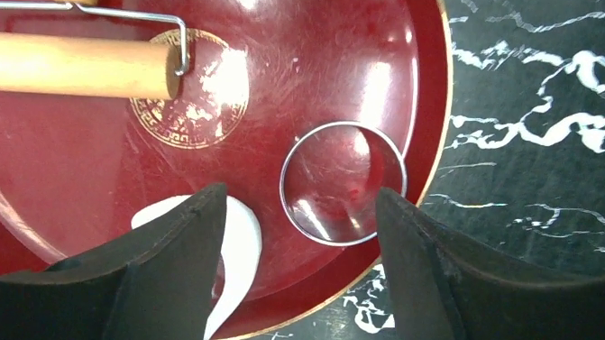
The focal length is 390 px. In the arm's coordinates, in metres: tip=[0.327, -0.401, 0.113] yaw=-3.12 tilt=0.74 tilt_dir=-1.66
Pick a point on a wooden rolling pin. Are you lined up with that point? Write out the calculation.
Wooden rolling pin: pixel (15, 62)
Where the gripper would land if lowered vertically: (287, 158)
Error right in the picture: about -0.138 m
Error up in the picture: about 0.053 m
Picture right, in the arm's axes = (cos(yaw), sin(yaw)) = (cos(-3.12), sin(-3.12)) = (-1.000, -0.022)
Picture up, in the arm's axes = (-sin(yaw), cos(yaw)) = (0.022, -1.000)
Move = error right * picture right + error up * picture up = -0.138 * (-1.000, -0.022) + 0.053 * (0.022, -1.000) = (0.139, -0.050) m
Goal = tip + move = (0.327, -0.401) + (0.139, -0.050) = (0.466, -0.451) m
Length of the move = sqrt(0.139^2 + (-0.050)^2) = 0.148 m
Lined up (within 0.02 m)? 0.148 >= 0.02, so no
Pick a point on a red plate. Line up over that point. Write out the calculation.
Red plate: pixel (307, 4)
Where the gripper would land if lowered vertically: (287, 158)
Error right in the picture: about 0.013 m
Error up in the picture: about 0.090 m
Picture right, in the arm's axes = (cos(yaw), sin(yaw)) = (cos(-3.12), sin(-3.12)) = (-1.000, -0.022)
Picture up, in the arm's axes = (-sin(yaw), cos(yaw)) = (0.022, -1.000)
Move = error right * picture right + error up * picture up = 0.013 * (-1.000, -0.022) + 0.090 * (0.022, -1.000) = (-0.011, -0.090) m
Goal = tip + move = (0.327, -0.401) + (-0.011, -0.090) = (0.316, -0.491) m
Length of the move = sqrt((-0.011)^2 + (-0.090)^2) = 0.091 m
Lined up already (within 0.02 m)? 0.091 >= 0.02, so no
